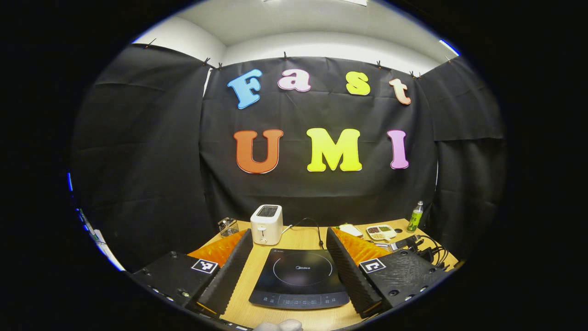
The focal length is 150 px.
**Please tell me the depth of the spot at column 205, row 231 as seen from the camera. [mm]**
822

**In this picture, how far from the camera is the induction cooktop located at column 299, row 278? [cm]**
32.5

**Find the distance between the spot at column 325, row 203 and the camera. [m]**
0.866

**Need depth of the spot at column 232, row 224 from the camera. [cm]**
62.8

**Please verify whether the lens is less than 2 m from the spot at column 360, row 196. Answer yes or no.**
Yes

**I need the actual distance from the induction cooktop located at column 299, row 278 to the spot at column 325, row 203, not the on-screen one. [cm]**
58.5

